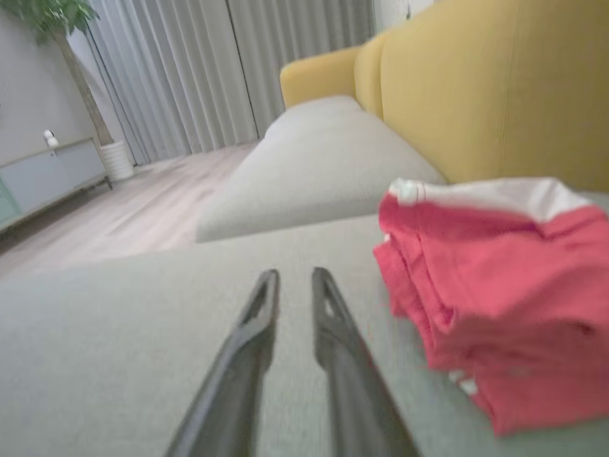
How much farther from the viewer is the surface at 18,63 than the garment near 519,298? Use inches.
=> 94.7 in behind.
How far does the surface at 573,178 lie from the point of view of this shot? Use inches.
=> 20.1 in from the camera.
Checking: how far is the surface at 408,108 from my camera right now? Use inches.
=> It's about 39.3 in away.
Could you estimate how far the surface at 577,341 is from the camera? Use inches.
=> Maybe 6.4 in.
Please tell me whether the surface at 89,205 or the surface at 262,162 is farther from the camera.
=> I'd go with the surface at 89,205.
